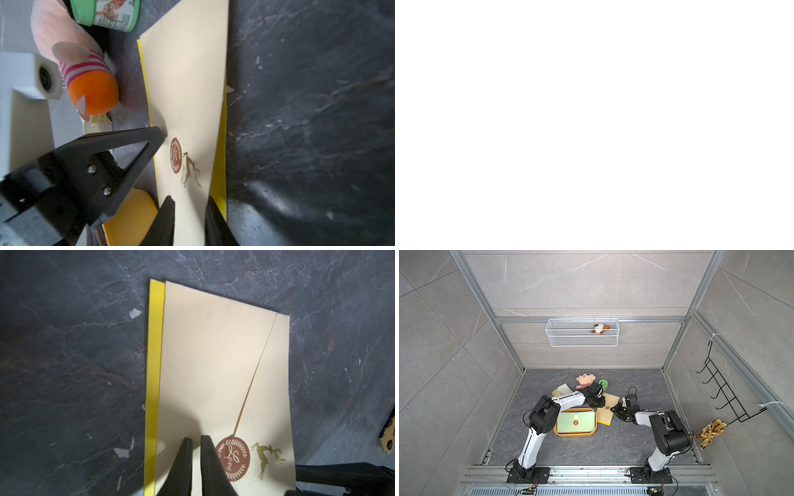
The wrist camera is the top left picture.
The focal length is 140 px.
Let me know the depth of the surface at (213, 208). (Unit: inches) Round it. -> About 3 in.
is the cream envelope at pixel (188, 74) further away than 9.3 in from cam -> No.
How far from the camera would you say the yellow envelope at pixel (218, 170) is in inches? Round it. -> About 4 in.
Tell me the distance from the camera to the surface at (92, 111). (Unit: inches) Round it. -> About 8 in.
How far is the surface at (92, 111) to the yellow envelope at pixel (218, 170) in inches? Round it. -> About 8 in.
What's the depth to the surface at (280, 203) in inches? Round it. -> About 3 in.
